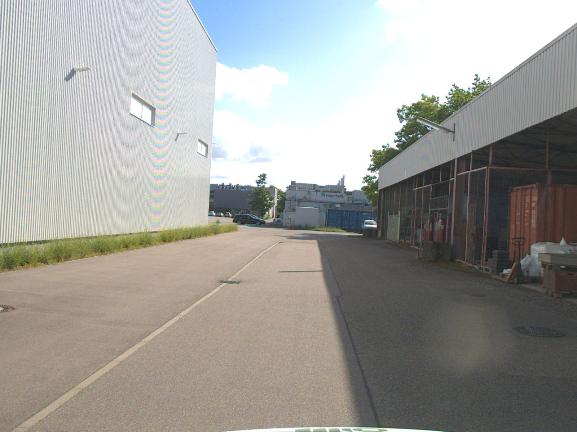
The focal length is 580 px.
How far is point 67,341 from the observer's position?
7.02m

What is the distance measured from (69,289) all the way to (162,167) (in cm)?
2350

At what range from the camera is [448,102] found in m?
55.8

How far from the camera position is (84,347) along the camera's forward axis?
670cm

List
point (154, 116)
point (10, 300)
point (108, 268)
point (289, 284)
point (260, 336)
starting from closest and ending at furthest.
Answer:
point (260, 336) < point (10, 300) < point (289, 284) < point (108, 268) < point (154, 116)

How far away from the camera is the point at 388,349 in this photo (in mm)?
6773

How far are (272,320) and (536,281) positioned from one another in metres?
9.38

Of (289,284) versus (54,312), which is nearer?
(54,312)

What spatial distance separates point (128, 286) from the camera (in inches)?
473

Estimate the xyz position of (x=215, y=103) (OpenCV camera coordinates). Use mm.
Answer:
(-6219, -9080, 49643)

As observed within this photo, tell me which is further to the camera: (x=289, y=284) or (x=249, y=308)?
(x=289, y=284)

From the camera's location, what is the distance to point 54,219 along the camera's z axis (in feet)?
66.2

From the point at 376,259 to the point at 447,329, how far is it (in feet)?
48.6

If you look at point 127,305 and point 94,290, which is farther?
point 94,290

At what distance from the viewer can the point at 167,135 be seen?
34.6m

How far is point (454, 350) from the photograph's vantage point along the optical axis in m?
6.90

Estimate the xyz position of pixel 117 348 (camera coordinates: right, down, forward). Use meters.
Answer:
(-1.96, 1.45, 6.78)

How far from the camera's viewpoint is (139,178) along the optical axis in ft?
97.2

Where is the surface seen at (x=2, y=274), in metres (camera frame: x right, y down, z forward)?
(-5.85, 1.14, 12.18)

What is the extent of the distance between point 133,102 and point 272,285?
1797 cm

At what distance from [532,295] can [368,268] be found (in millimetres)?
6849

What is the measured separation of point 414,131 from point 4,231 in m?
42.3

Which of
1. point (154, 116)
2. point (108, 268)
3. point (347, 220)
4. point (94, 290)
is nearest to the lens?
point (94, 290)
